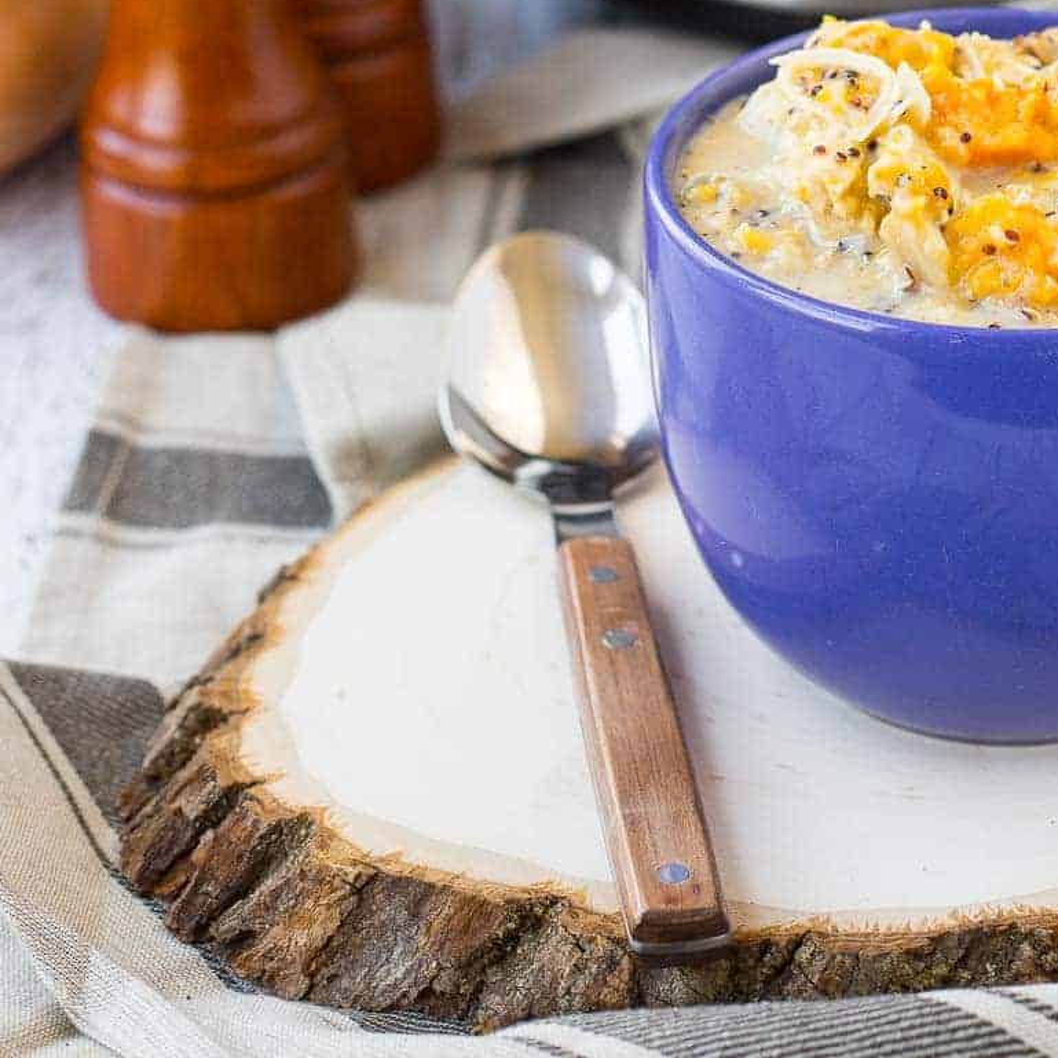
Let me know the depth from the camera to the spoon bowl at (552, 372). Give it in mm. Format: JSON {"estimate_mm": 643}
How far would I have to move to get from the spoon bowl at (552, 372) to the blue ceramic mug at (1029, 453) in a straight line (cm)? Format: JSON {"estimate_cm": 14.2}
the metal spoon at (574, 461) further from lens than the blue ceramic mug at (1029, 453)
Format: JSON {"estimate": true}
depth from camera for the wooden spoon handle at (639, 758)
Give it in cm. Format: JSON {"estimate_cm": 54.3}
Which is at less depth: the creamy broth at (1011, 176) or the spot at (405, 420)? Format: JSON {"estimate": "creamy broth at (1011, 176)"}
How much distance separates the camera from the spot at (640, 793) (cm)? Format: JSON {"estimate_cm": 53.8}
